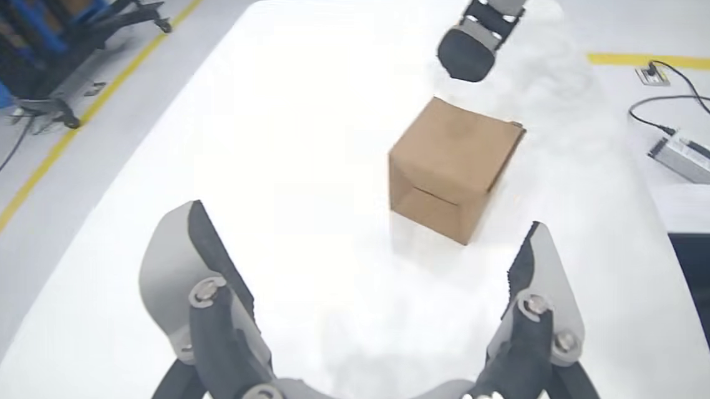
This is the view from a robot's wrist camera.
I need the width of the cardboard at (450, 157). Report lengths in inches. Something like 3.2 in.
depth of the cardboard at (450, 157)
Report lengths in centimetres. About 22.6 cm.
